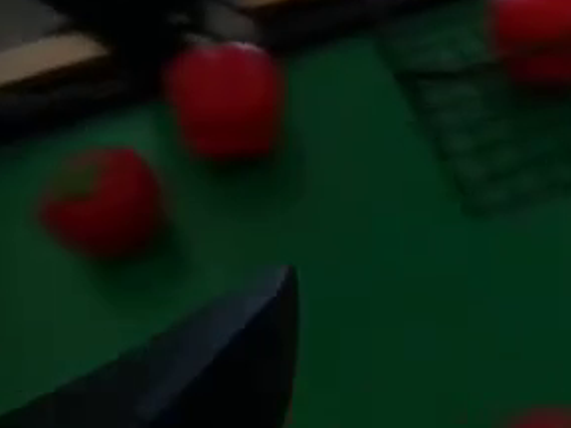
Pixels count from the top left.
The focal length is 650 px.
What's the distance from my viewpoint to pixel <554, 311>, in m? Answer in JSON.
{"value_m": 0.322}
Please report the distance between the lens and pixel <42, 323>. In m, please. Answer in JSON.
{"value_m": 0.422}
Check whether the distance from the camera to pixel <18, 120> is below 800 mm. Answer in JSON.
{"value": true}
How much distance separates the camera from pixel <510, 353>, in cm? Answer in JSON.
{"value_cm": 31.4}
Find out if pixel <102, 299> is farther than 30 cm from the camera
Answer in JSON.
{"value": true}
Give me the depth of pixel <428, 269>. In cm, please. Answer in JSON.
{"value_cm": 36.6}
